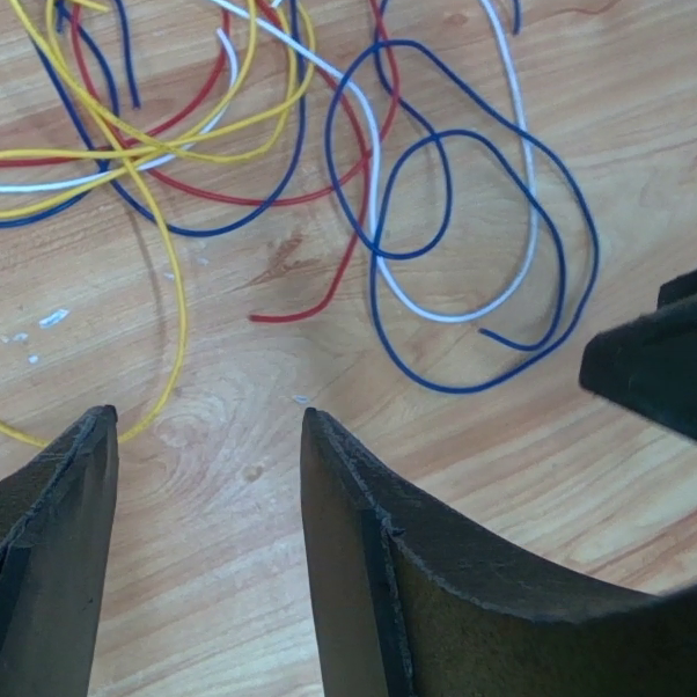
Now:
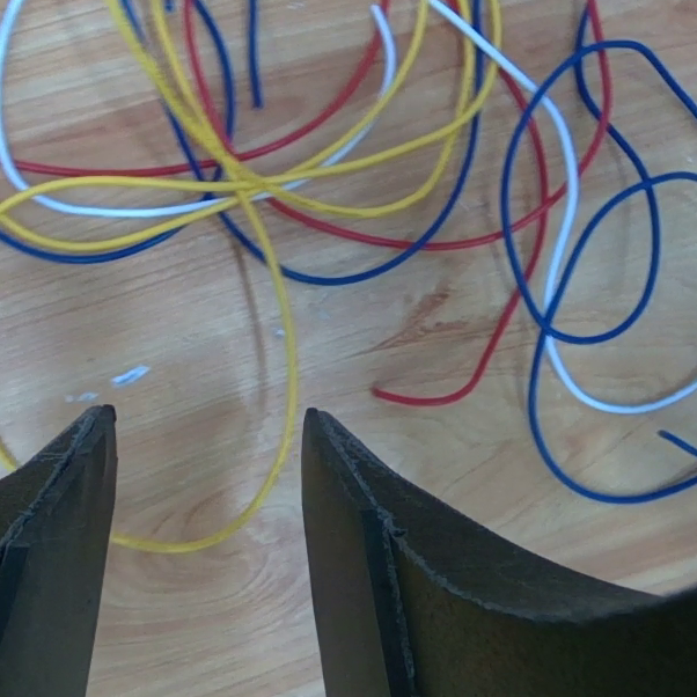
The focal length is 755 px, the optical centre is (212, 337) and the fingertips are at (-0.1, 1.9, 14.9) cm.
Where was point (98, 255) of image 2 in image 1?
[19, 220]
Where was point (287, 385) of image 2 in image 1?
[180, 317]
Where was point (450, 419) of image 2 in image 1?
[316, 336]
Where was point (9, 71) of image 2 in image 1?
out of view
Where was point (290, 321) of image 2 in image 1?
[178, 266]
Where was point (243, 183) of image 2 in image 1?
[132, 151]
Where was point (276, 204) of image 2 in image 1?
[159, 176]
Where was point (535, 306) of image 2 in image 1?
[367, 238]
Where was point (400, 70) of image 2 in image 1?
[241, 71]
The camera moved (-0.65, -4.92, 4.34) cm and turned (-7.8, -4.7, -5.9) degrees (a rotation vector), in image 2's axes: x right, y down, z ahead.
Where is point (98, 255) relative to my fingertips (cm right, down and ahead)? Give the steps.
Match in image 1: (19, 220)
Lens distortion: small
Corrected for the turn = (19, 220) rotated by (7.8, 4.7, 5.9) degrees = (97, 98)
Parallax in y = 98 − 255 = -157 px
Pixels from centre = 98 − 337 = -239 px
Depth = (focal length × move down − pixels from centre × move ahead) / parallax = (755 × (-4.92) − (-239) × 4.34) / (-157) = (-3714.6 − (-1037.26)) / (-157) = -2677.34 / (-157) = 17.1 cm
Right of the camera = (x − centre x) × depth / focal length = (98 − 212) × 17.1 / 755 = -2.6 cm
Down from the camera = (y − centre y) × depth / focal length = (255 − 337) × 17.1 / 755 = -1.9 cm
From the fingertips = (right, down, depth) − fingertips = (-2.6, -1.9, 17.1) − (-0.1, 1.9, 14.9) = (-2.5, -3.8, 2.2) cm
Between the fingers? no
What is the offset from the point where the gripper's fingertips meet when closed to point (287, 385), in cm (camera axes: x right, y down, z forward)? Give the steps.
Match in image 1: (180, 317)
Lens distortion: small
Corrected for the turn = (180, 317) rotated by (7.8, 4.7, 5.9) degrees = (250, 213)
Parallax in y = 213 − 385 = -172 px
Pixels from centre = 213 − 337 = -124 px
Depth = (focal length × move down − pixels from centre × move ahead) / parallax = (755 × (-4.92) − (-124) × 4.34) / (-172) = (-3714.6 − (-538.16)) / (-172) = -3176.44 / (-172) = 18.5 cm
Right of the camera = (x − centre x) × depth / focal length = (287 − 212) × 18.5 / 755 = 1.8 cm
Down from the camera = (y − centre y) × depth / focal length = (385 − 337) × 18.5 / 755 = 1.2 cm
From the fingertips = (right, down, depth) − fingertips = (1.8, 1.2, 18.5) − (-0.1, 1.9, 14.9) = (1.9, -0.7, 3.6) cm
Between the fingers? no
